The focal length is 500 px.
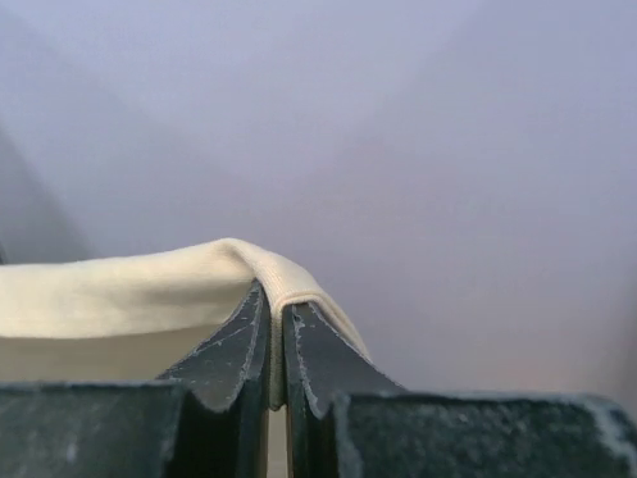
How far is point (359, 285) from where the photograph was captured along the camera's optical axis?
2.714ft

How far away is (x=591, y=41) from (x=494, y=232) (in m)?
0.269

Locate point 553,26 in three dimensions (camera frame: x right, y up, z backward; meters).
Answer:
(0.271, 0.246, -0.582)

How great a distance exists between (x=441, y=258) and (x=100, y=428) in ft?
2.498

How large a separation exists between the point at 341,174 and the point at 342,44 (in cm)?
18.4

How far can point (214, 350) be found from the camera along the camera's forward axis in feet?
0.297

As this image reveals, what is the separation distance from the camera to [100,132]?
2.635 feet

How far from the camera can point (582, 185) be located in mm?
662

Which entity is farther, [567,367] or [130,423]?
[567,367]

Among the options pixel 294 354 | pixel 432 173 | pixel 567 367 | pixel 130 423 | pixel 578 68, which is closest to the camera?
pixel 130 423

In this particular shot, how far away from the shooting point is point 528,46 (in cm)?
59.8

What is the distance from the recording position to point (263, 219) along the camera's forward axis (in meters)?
0.811

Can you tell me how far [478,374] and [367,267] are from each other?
268 mm

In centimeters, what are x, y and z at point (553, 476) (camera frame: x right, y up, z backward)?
(1.4, -1.4, -3.2)

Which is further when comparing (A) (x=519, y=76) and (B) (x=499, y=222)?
(B) (x=499, y=222)

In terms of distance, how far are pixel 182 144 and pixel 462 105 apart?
41.9 centimetres

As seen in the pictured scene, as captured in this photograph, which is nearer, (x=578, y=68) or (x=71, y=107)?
(x=578, y=68)

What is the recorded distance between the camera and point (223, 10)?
66.1cm

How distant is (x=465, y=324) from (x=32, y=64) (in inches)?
31.90

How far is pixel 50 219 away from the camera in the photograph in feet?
3.045

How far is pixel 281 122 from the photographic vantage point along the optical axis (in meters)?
0.721

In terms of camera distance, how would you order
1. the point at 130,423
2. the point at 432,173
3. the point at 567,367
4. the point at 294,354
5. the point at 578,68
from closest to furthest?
the point at 130,423 → the point at 294,354 → the point at 578,68 → the point at 432,173 → the point at 567,367

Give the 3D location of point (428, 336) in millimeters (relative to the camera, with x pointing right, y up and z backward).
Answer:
(181, -160, -845)
